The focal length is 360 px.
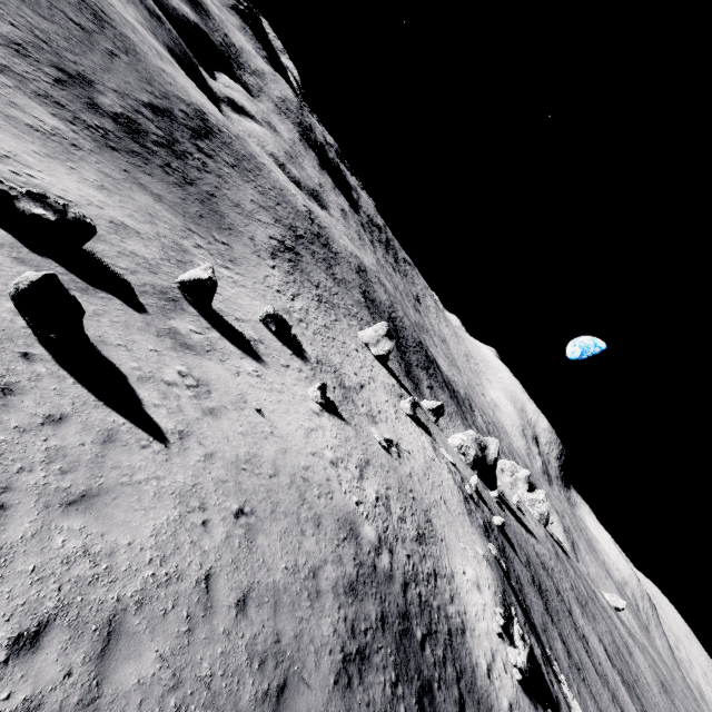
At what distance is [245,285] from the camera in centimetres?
3347

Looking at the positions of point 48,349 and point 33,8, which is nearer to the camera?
point 48,349

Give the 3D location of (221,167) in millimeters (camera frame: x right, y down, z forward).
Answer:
(-17793, -25028, 47250)

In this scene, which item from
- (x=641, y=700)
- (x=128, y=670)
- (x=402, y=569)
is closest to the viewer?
(x=128, y=670)

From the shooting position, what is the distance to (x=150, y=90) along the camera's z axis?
40406 millimetres

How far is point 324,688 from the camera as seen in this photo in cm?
870

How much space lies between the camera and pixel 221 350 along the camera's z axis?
18.5 m

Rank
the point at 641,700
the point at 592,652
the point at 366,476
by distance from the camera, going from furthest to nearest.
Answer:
1. the point at 641,700
2. the point at 592,652
3. the point at 366,476

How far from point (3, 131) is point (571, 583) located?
4045 inches

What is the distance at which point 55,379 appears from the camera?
8.50 metres

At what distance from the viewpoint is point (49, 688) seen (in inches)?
194

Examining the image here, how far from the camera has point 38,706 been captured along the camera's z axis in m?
4.73

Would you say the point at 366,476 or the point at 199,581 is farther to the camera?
the point at 366,476

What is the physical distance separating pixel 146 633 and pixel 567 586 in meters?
86.1

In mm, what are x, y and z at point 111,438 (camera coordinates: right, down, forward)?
(-5825, 1977, 8492)

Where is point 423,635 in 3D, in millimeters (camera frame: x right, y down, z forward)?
(2743, 11402, 14508)

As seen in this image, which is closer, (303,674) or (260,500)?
(303,674)

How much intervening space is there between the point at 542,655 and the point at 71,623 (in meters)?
32.5

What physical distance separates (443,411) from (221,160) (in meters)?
53.5

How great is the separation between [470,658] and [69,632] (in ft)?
60.9

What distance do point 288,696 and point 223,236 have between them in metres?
37.5

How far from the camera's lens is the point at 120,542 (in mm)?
6977

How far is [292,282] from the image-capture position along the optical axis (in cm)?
4609
